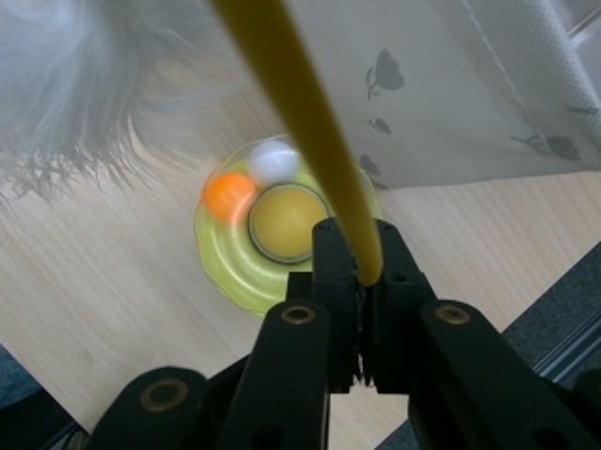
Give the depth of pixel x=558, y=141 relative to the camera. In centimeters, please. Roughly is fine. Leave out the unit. 13
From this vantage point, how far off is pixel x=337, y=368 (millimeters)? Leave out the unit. 83
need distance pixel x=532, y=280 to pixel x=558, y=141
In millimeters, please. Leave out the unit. 245
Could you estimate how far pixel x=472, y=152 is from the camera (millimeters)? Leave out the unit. 175
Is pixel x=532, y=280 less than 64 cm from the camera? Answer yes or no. Yes
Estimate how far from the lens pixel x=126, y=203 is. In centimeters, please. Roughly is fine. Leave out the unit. 28
